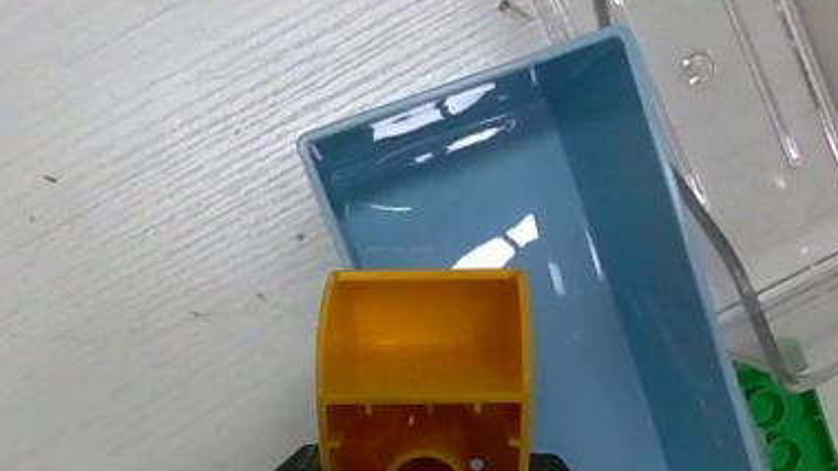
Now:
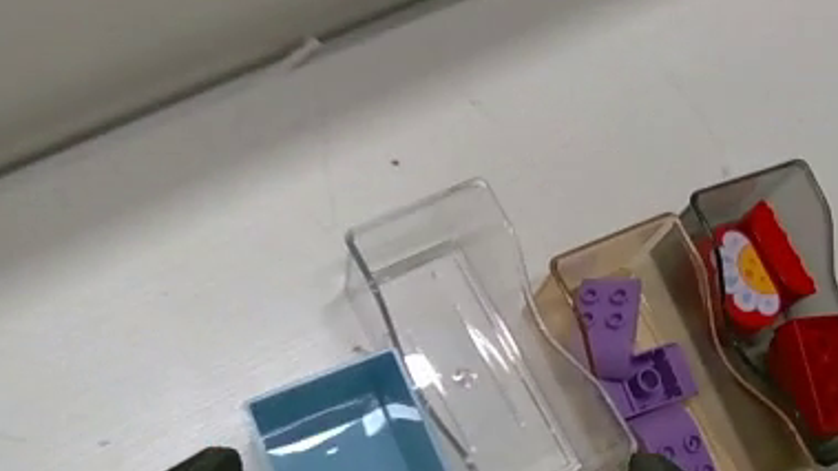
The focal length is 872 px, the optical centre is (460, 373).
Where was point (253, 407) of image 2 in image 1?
[318, 144]
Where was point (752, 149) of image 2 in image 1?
out of view
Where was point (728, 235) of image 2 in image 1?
out of view
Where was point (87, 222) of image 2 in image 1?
out of view
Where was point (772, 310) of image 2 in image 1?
out of view
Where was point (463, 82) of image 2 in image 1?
out of view
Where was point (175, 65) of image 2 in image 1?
out of view
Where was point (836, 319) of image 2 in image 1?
out of view
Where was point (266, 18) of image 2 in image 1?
out of view
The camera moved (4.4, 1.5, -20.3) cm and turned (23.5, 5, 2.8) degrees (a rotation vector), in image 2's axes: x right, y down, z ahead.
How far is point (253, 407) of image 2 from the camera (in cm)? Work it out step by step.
Same point in image 1: (318, 144)
Lens distortion: small
Without the rotation = (318, 144) rotated by (-23.5, -5, -2.8) degrees = (239, 516)
Shift in y = 516 - 407 = 109 px
Pixels from centre = 516 - 373 = 143 px
Depth = (focal length * move down - pixels from centre * move ahead) / shift = (872 * 1.5 - 143 * (-20.3)) / 109 = (1308 - (-2902.9)) / 109 = 4210.9 / 109 = 38.6 cm
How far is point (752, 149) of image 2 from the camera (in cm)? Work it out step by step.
Same point in image 1: out of view, so can't triangulate
Depth: about 56.4 cm
